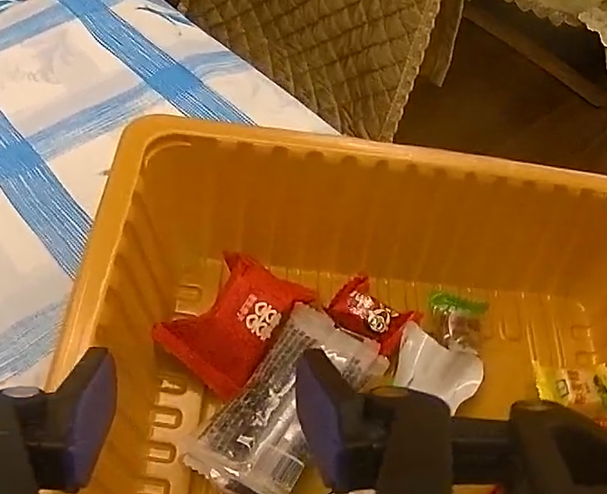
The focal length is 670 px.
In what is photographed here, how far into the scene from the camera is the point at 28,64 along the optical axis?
0.407m

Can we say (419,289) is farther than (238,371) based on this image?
Yes

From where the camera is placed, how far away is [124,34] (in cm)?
43.9

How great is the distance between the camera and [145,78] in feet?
1.355

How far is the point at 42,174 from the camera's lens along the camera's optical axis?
1.147 ft

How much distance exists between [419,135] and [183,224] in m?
1.344

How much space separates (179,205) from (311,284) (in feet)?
0.247

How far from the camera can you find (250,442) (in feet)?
0.825

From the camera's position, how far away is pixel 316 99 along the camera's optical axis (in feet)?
3.063

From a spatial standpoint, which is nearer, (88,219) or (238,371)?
(238,371)

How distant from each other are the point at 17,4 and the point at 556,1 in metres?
1.616

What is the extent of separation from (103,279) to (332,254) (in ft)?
0.414

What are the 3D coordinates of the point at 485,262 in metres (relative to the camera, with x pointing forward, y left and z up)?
(0.333, -0.093, -0.009)

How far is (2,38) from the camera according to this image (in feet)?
1.377

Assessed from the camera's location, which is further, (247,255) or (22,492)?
(247,255)

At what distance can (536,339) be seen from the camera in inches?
12.97

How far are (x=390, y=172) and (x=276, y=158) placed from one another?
0.171 feet

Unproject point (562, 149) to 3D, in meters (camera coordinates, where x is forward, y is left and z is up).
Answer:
(1.650, -0.679, 0.240)

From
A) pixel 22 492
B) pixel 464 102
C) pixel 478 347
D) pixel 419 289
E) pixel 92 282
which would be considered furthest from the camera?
pixel 464 102

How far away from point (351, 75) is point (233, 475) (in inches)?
27.88

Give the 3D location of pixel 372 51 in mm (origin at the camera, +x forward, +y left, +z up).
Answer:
(830, -91, 246)

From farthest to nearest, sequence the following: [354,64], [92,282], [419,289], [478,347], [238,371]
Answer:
[354,64], [419,289], [478,347], [238,371], [92,282]

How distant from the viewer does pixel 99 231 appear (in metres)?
0.251
